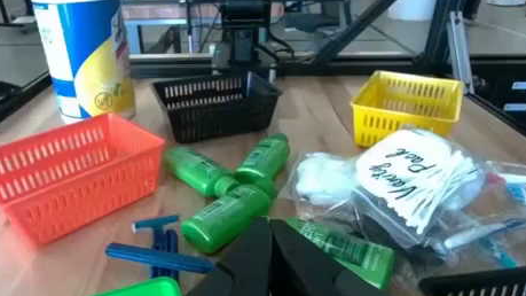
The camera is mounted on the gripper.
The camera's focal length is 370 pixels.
Q: Q: in the gripper's own frame, how should the end effector translate to align with the green Pert bottle located at column 364, row 256?
A: right: 8.2 cm, down: 8.6 cm
Q: Is the black basket located at column 217, row 106 leftwards compared to the claw?
A: yes
